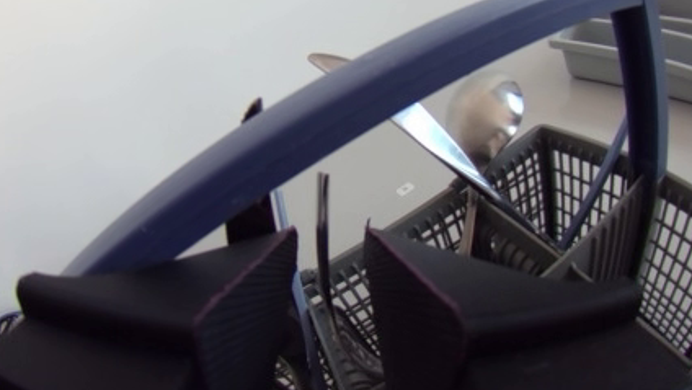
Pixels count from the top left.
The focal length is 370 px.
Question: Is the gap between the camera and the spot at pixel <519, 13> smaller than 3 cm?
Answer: No

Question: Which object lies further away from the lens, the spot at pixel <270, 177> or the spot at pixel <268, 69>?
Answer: The spot at pixel <268, 69>

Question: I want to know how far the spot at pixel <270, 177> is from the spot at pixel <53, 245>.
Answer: About 70.7 cm

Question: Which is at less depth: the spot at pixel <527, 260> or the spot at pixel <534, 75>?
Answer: The spot at pixel <527, 260>

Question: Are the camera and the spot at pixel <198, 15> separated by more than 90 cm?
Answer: No

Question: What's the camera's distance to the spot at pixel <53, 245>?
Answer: About 52.5 cm

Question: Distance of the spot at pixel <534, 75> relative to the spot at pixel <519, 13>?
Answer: About 47.3 cm

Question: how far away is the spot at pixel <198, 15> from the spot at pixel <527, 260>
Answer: About 54.1 cm

